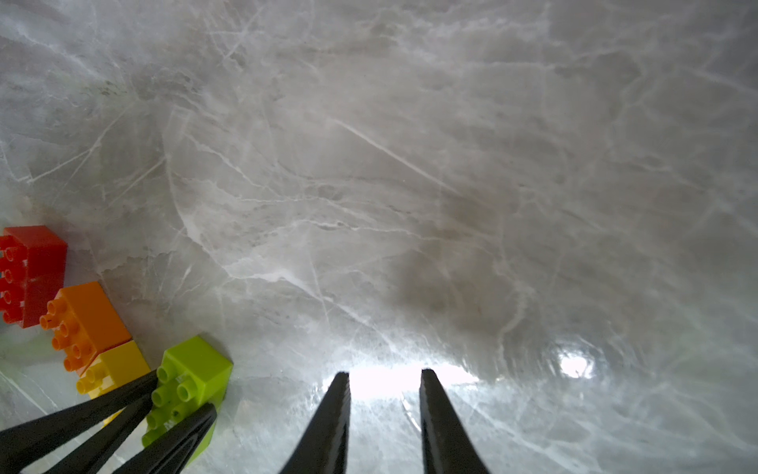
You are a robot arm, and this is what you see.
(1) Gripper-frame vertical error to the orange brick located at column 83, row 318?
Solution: The TCP, moving up or down in the gripper's frame to center on the orange brick located at column 83, row 318, needs to go 3.5 centimetres down.
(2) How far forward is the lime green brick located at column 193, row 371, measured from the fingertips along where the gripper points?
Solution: Along the gripper's pointing direction, the lime green brick located at column 193, row 371 lies ahead of the fingertips by 3.5 centimetres.
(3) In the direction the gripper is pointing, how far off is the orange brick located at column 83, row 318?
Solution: Projected onto the approach axis, the distance from the fingertips to the orange brick located at column 83, row 318 comes to 6.9 centimetres.
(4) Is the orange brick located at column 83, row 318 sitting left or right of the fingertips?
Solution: In the photo, the orange brick located at column 83, row 318 is found to the left of the gripper.
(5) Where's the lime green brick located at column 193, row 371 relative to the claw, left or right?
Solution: To reach the lime green brick located at column 193, row 371, the hand has to go left.
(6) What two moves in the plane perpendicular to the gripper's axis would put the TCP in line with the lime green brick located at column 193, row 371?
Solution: The sideways and vertical offset from the gripper's axis to the lime green brick located at column 193, row 371 is 10.1 centimetres left and 3.8 centimetres down.
